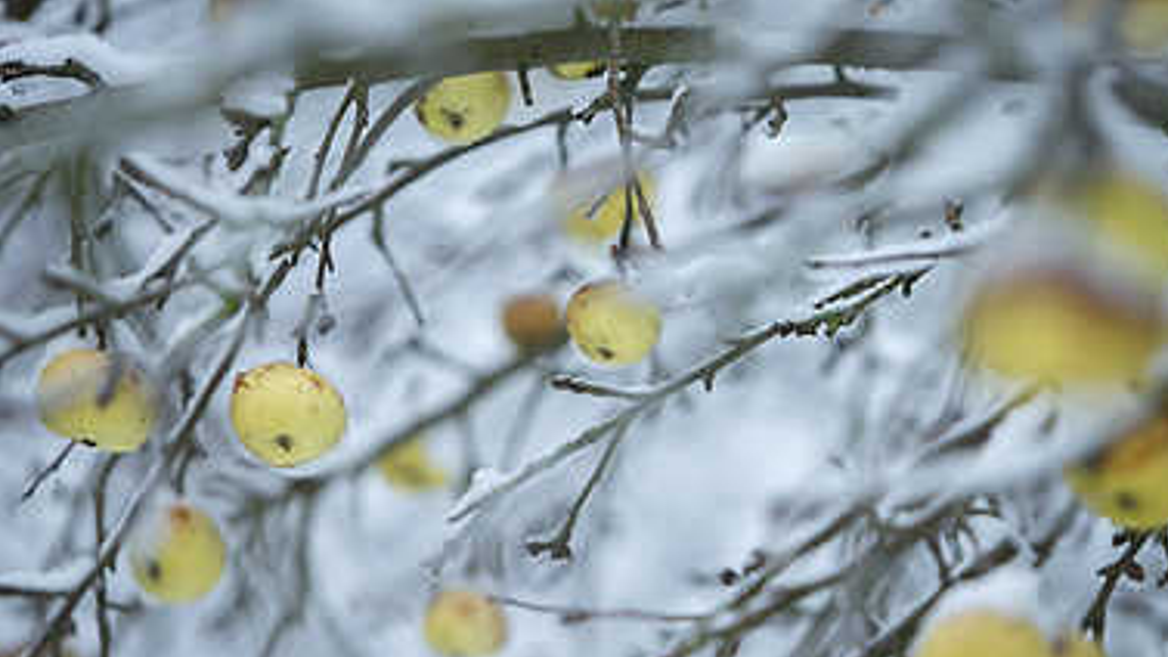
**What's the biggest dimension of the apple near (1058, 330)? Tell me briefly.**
7.0 cm end to end.

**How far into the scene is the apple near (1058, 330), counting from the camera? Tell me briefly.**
Depth: 63.8 cm.

